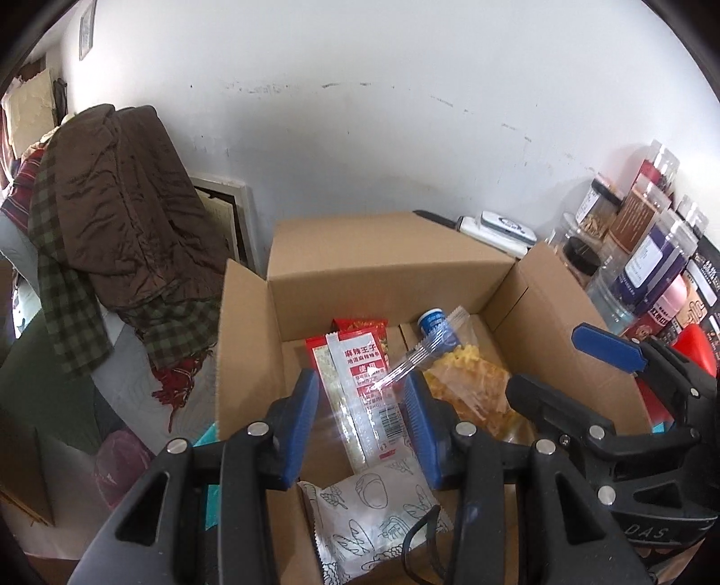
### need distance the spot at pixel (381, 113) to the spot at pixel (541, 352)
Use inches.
I get 16.5 in.

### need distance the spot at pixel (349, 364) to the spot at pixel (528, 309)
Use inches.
I get 7.0 in.

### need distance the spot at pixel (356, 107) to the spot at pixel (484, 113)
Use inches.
I get 8.4 in.

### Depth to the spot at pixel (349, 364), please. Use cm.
Depth: 21.3 cm.

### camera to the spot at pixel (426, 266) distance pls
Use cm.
Close to 22.1 cm.

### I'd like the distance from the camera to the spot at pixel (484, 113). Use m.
I'd say 0.307 m.

